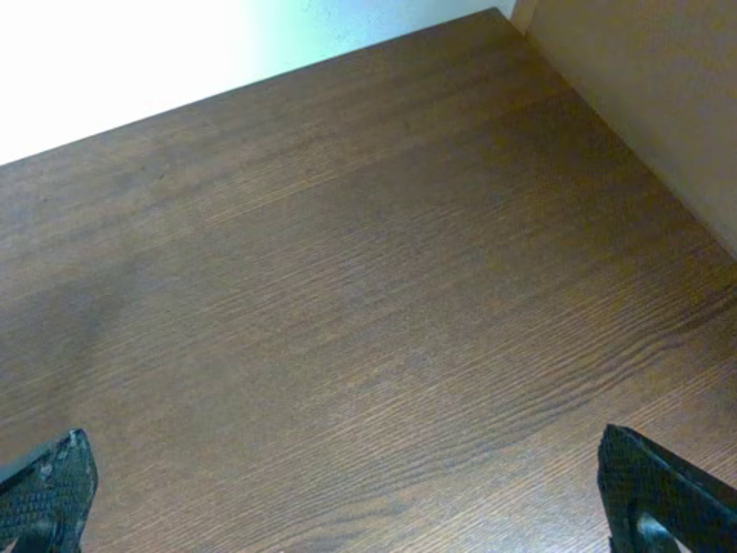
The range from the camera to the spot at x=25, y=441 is 338 mm.
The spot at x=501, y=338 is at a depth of 411 mm.
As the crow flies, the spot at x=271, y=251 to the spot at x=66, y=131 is 230 mm.
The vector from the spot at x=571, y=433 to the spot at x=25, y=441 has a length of 399 mm.
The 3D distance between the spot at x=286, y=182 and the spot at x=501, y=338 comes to 235 mm.
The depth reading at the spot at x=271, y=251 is 426 mm.
